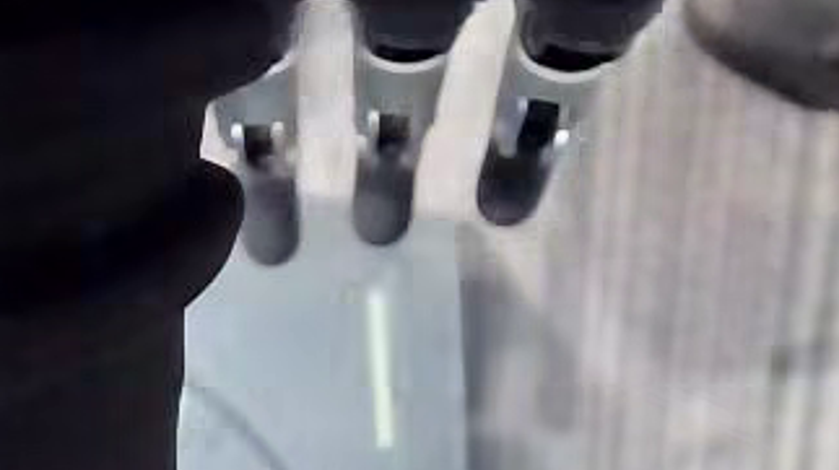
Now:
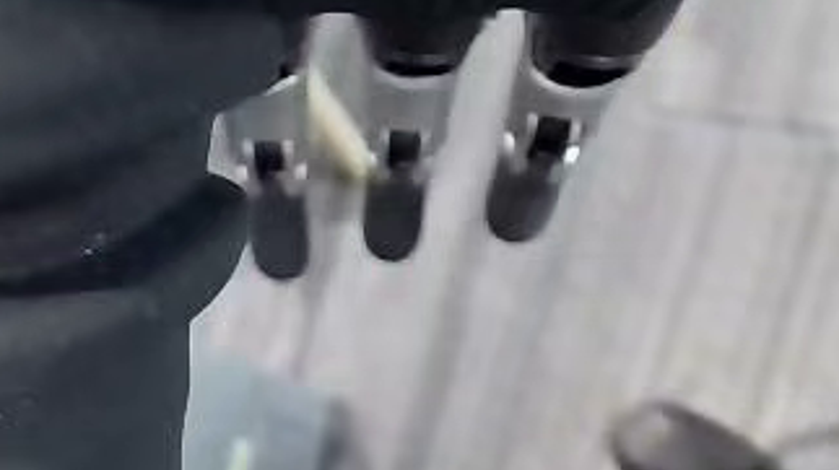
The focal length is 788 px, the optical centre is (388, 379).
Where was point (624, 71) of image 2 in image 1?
on the gripper
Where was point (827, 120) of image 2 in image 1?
out of view
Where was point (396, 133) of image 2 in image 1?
on the gripper
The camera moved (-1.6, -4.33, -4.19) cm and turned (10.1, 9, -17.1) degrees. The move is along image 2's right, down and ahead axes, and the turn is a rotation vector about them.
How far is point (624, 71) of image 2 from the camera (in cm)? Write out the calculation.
Same point in image 1: it moves with the camera, so can't triangulate
Depth by eye ≈ 11.8 cm
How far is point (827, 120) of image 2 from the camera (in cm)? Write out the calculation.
Same point in image 1: out of view, so can't triangulate
Depth by eye ≈ 55.5 cm
